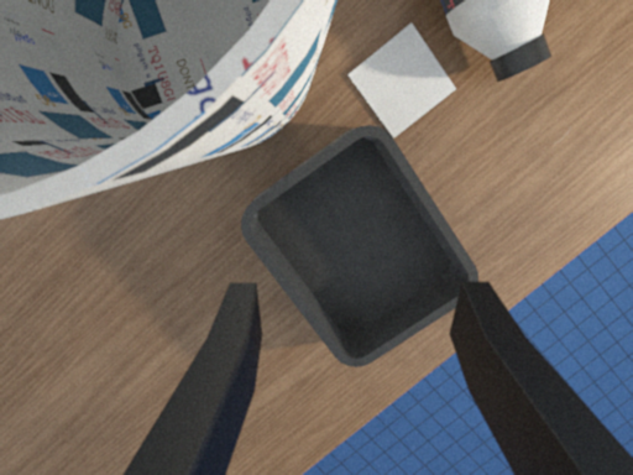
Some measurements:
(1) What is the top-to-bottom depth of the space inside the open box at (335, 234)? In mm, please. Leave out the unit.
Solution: 35
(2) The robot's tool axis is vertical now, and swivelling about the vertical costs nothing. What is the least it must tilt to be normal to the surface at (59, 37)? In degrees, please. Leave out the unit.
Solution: 89
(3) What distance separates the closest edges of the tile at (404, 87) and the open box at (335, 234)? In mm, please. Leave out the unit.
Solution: 7
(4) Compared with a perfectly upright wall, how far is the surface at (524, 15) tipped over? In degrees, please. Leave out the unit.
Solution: 58
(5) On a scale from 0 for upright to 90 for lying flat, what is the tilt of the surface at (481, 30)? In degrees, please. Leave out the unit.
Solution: 26
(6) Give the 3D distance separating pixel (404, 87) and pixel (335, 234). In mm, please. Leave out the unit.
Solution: 103
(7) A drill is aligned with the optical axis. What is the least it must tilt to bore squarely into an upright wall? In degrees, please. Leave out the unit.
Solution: 78
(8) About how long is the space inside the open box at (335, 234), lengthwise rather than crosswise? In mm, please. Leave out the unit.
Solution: 112
